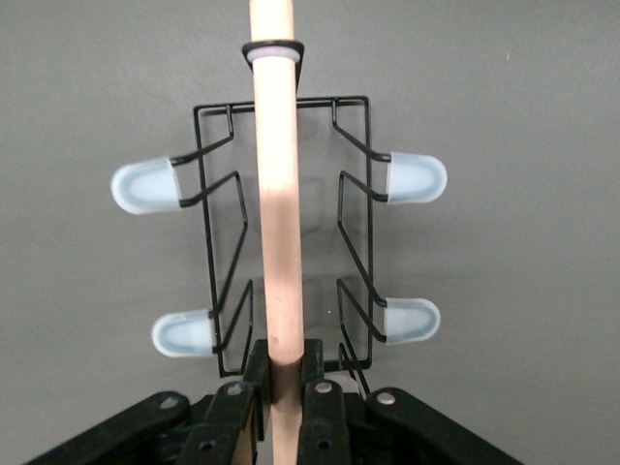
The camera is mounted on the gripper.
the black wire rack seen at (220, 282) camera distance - 31.9 centimeters
